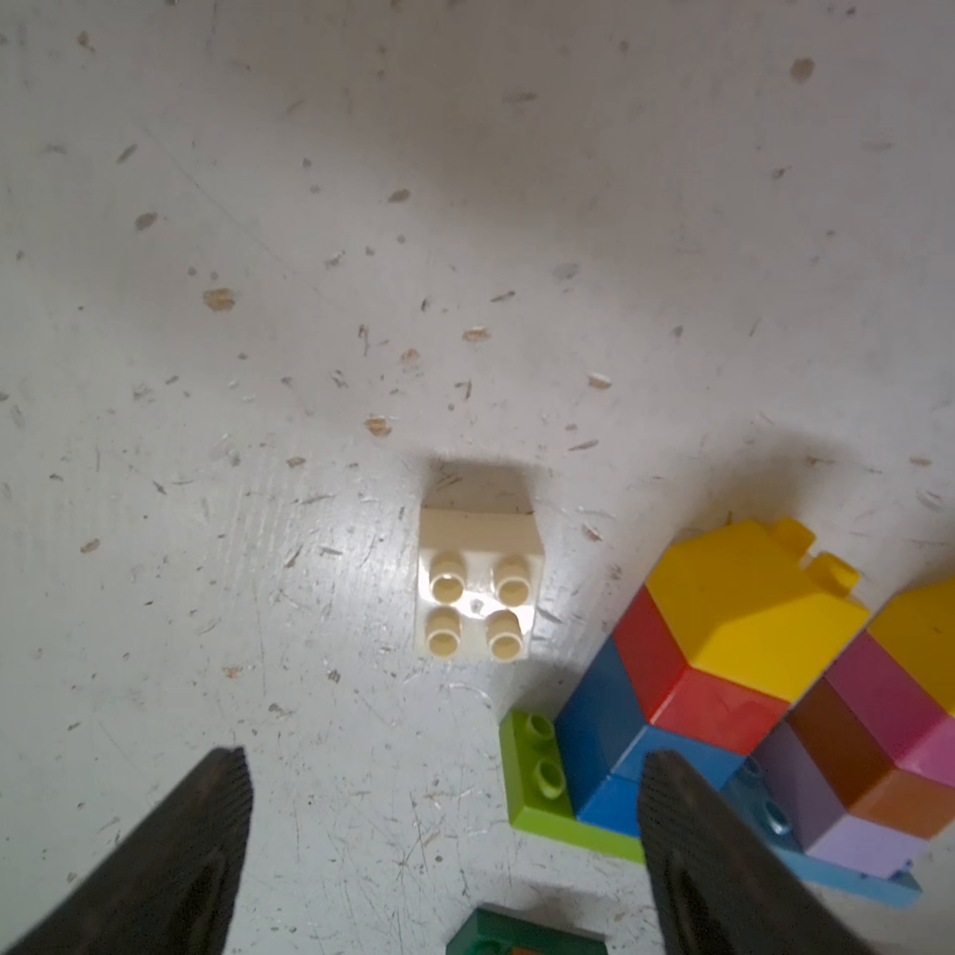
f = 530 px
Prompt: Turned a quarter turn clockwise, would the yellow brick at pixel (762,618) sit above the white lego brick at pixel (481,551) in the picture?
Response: no

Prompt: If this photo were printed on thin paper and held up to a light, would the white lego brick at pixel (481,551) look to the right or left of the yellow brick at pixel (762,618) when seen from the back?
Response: right

